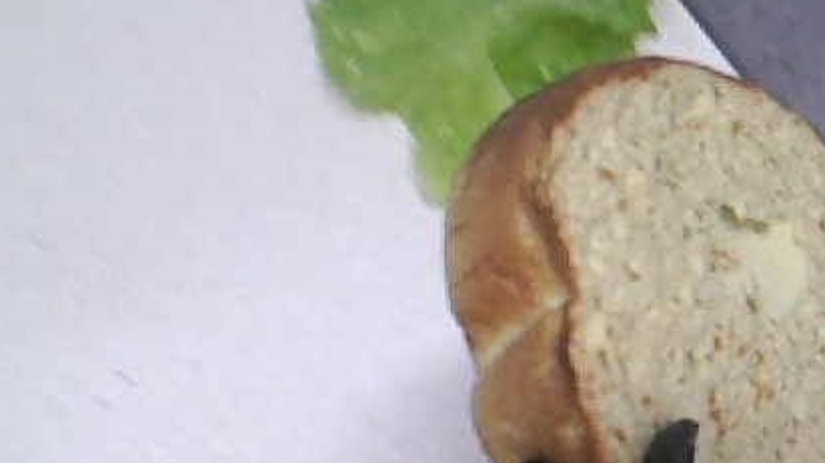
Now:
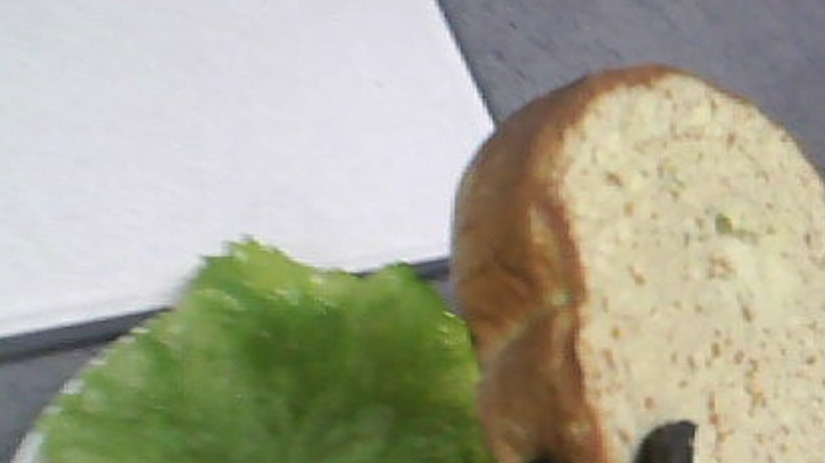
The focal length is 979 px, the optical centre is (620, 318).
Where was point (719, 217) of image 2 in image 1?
moved
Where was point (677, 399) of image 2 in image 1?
moved
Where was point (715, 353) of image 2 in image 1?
moved
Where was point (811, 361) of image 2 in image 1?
moved
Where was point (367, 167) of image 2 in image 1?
hidden
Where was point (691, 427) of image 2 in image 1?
moved
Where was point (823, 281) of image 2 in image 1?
moved
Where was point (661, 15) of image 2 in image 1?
out of view
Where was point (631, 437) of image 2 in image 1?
moved
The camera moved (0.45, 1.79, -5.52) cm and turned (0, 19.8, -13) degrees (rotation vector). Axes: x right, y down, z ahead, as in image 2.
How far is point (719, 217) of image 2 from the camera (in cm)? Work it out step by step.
Same point in image 1: it moved, so can't triangulate
Depth ≈ 14.8 cm
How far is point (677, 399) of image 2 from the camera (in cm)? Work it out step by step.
Same point in image 1: it moved, so can't triangulate
Depth ≈ 13.0 cm
